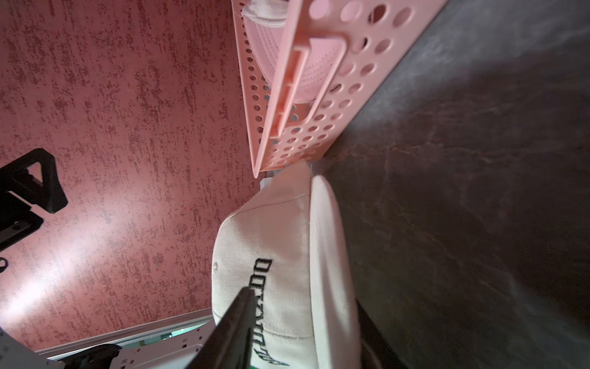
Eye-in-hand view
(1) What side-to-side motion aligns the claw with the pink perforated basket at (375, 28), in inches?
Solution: right by 1.6in
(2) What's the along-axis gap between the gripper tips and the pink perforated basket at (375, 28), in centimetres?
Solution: about 6.0cm
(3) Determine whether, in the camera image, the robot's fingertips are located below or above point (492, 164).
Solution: below
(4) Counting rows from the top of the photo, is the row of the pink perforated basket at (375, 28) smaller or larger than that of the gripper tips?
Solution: smaller
